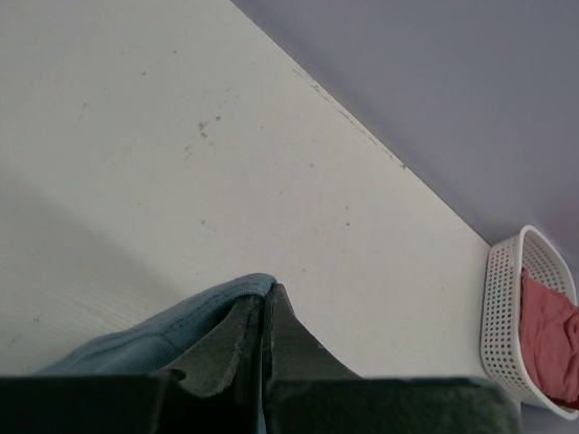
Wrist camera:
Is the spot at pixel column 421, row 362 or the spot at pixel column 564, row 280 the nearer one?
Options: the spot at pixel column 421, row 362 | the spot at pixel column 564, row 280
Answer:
the spot at pixel column 421, row 362
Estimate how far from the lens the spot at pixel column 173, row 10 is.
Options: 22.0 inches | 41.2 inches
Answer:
22.0 inches
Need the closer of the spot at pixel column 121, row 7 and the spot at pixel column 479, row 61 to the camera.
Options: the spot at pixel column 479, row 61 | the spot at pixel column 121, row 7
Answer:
the spot at pixel column 121, row 7
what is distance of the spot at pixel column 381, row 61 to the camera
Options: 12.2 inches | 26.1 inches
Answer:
26.1 inches
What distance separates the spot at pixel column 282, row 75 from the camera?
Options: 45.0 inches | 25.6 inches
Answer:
25.6 inches
